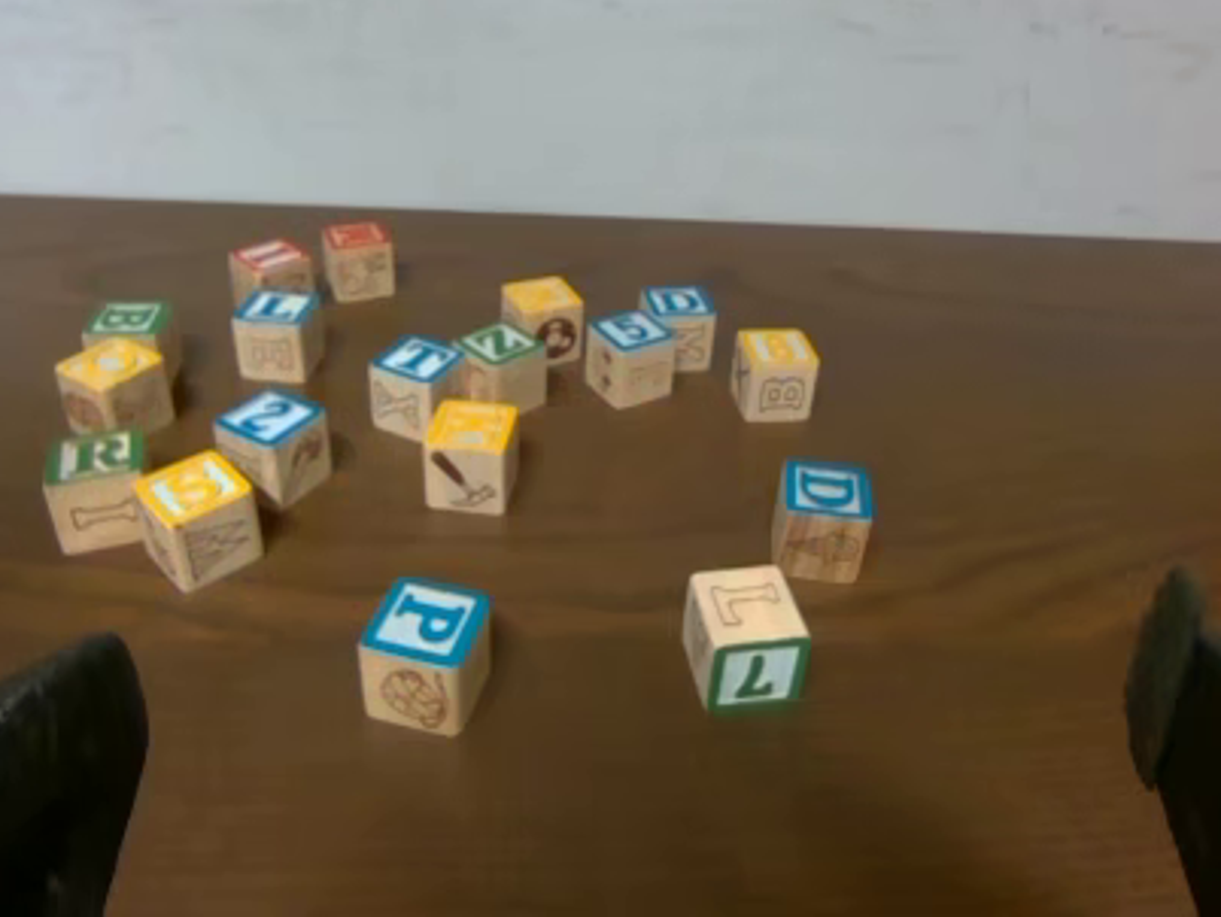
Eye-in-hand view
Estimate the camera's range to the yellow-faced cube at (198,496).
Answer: 321 mm
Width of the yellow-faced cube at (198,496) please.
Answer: 36 mm
